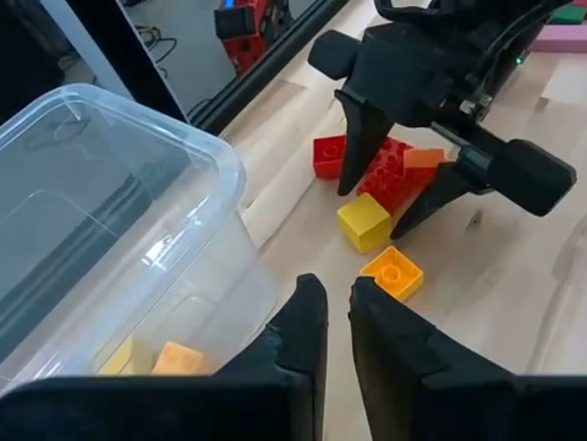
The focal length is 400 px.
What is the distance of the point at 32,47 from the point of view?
2.132m

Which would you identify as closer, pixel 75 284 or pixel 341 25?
pixel 75 284

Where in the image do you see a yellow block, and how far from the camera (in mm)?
[119, 357], 164 mm

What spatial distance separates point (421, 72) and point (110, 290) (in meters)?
0.310

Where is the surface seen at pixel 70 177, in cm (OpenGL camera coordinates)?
(-16.6, 3.2, -29.7)

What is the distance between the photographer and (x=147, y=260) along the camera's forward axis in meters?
0.365

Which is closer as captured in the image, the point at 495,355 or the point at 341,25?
the point at 495,355

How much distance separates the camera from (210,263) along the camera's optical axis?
245 mm

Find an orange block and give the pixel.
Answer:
[179, 359]

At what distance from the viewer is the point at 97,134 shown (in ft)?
0.954

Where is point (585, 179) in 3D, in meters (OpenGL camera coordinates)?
(0.231, 0.032, -0.306)

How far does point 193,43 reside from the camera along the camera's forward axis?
2.206 metres

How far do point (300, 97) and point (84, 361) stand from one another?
0.356 metres

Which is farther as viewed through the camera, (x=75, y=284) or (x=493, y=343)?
(x=75, y=284)

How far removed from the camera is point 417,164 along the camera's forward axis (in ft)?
1.033

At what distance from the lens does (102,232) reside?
0.355m

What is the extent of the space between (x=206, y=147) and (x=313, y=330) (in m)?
0.151

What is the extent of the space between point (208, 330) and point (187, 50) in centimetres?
221.4

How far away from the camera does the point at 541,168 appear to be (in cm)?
20.6
